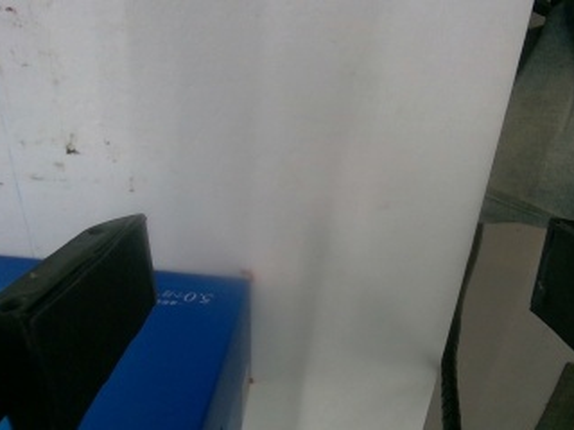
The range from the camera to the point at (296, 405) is 31.1 cm.
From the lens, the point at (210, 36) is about 21.5 cm away.
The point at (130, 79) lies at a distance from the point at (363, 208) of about 15.8 cm.
